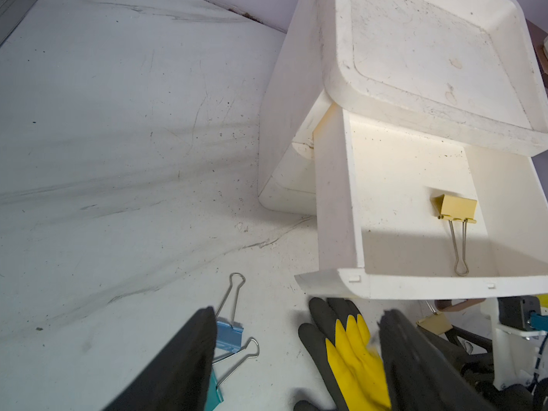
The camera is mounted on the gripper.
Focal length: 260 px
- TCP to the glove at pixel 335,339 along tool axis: 5.8 inches.
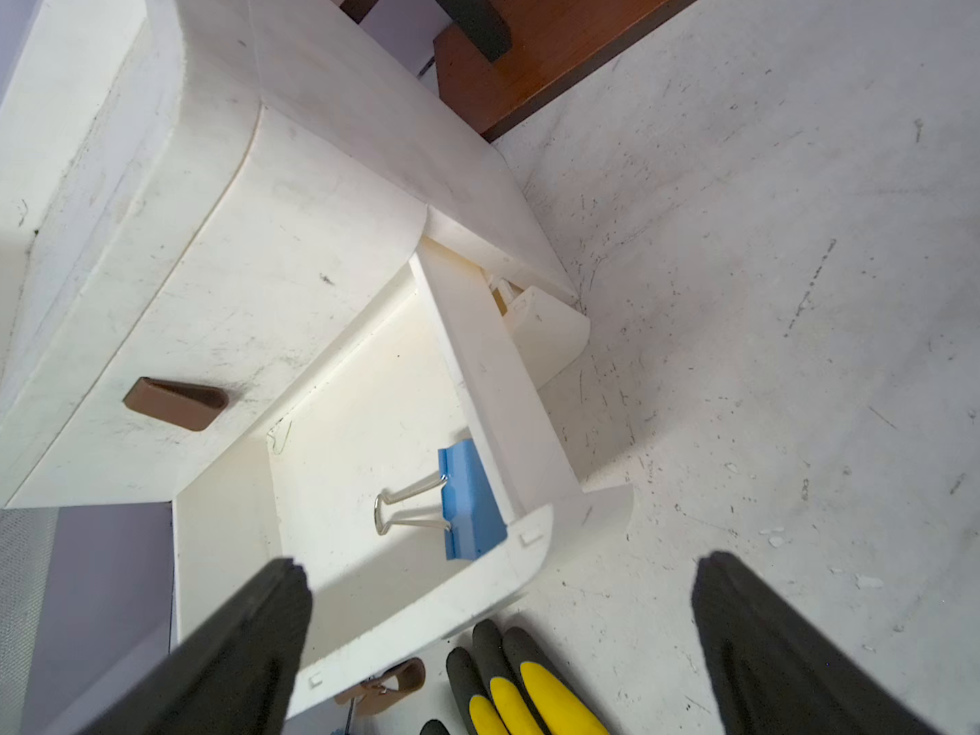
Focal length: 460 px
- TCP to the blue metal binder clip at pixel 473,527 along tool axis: 3.5 inches.
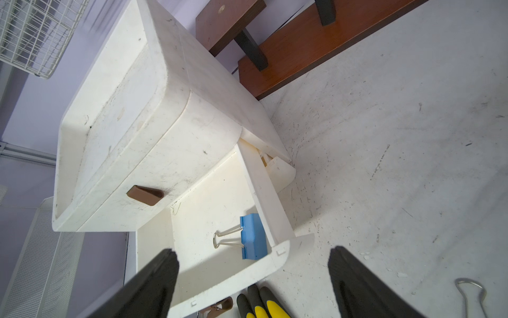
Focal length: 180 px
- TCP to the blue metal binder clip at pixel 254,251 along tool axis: 3.4 inches.
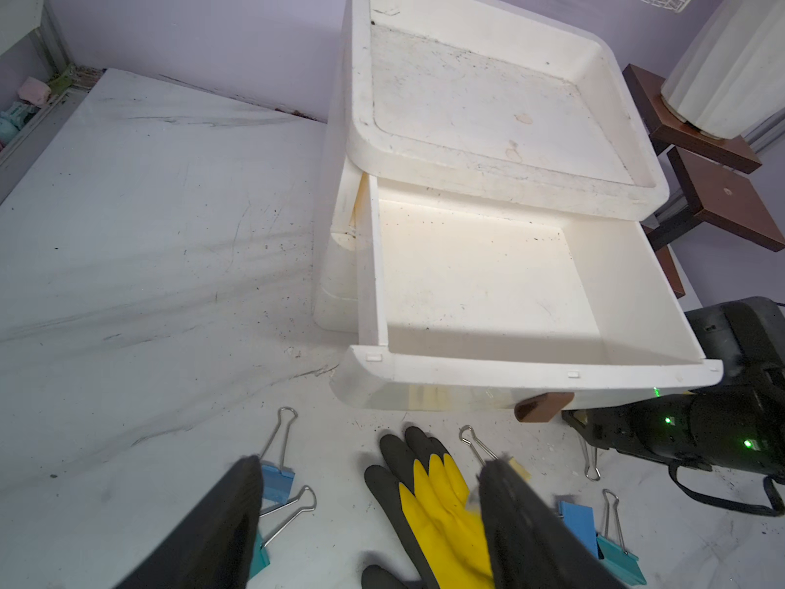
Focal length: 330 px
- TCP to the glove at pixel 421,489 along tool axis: 5.7 inches.
